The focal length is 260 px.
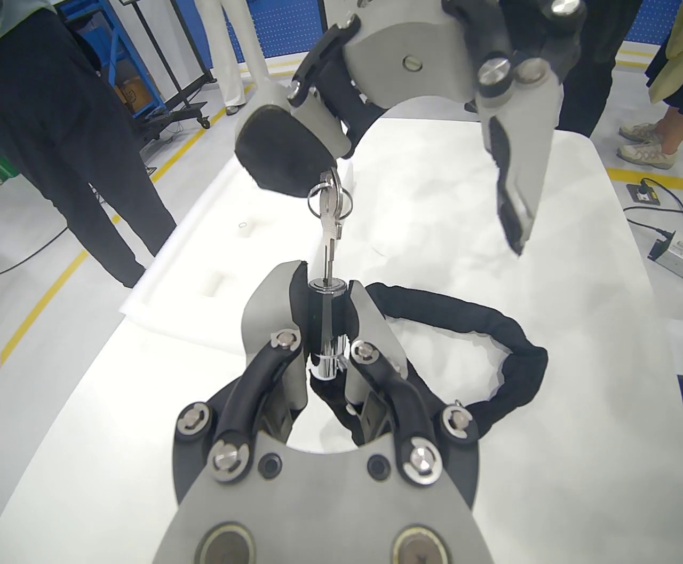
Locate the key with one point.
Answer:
[331,241]

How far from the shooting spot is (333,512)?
0.169 feet

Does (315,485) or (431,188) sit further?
(431,188)

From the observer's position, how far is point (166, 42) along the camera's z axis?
7.832 ft

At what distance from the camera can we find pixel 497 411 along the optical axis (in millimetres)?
201

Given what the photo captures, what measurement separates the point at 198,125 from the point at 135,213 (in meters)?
2.020

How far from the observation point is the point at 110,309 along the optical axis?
121.9 centimetres

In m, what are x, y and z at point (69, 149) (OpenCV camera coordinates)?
(-0.664, -0.355, 0.602)

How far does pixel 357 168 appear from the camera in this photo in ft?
1.399

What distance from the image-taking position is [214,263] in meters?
0.311

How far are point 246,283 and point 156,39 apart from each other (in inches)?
139.06

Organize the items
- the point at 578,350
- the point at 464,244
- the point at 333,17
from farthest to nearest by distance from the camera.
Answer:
the point at 333,17, the point at 464,244, the point at 578,350

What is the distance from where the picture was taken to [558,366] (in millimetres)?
222

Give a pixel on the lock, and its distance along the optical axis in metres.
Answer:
(323, 326), 0.115 metres

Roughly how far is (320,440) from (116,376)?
244mm

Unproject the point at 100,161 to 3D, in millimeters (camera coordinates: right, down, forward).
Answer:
(-613, -341, 650)

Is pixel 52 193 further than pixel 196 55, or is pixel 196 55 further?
pixel 196 55

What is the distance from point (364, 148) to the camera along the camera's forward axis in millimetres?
458

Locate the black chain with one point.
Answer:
(512, 347)

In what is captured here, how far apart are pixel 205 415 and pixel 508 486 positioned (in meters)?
0.236

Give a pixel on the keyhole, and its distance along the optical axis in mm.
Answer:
(332, 284), 115 mm
